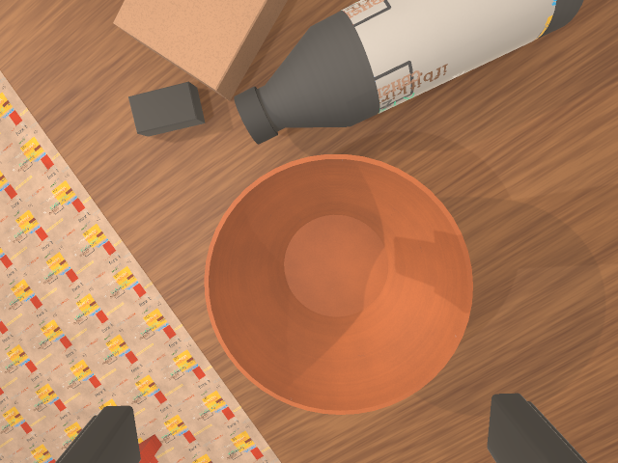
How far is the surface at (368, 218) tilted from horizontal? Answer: 52°.
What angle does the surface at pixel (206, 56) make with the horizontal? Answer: 0°.
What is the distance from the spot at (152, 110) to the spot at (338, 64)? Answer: 12.9 cm.
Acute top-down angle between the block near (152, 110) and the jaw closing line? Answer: 10°.
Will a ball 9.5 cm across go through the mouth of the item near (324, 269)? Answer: Yes.
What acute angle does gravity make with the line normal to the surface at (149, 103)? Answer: 0°.
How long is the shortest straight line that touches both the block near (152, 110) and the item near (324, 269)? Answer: 7.5 cm.
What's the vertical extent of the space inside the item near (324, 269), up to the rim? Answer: 5.6 cm.
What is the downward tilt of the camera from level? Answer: 81°.
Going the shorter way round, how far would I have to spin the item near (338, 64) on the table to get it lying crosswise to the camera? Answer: 24°.
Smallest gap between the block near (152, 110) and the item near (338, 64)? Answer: 3.3 cm.
